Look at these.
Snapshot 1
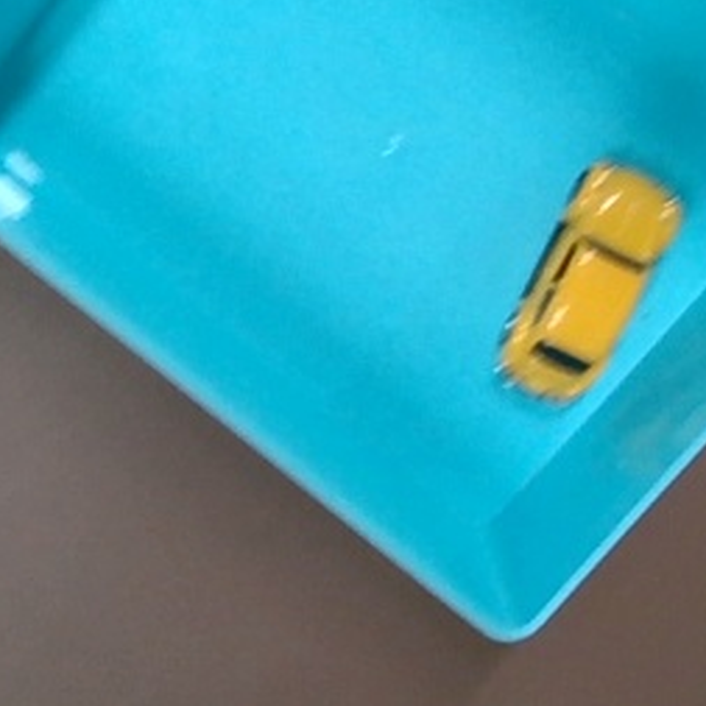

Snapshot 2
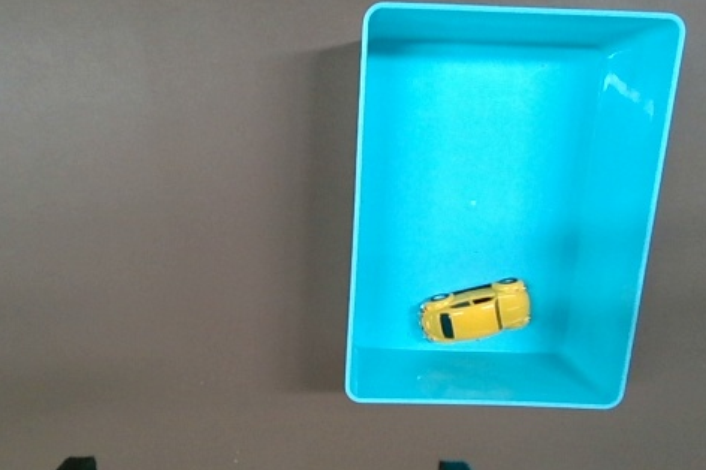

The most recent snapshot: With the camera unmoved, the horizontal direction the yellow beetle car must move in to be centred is left.
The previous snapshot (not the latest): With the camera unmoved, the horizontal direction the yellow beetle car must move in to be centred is left.
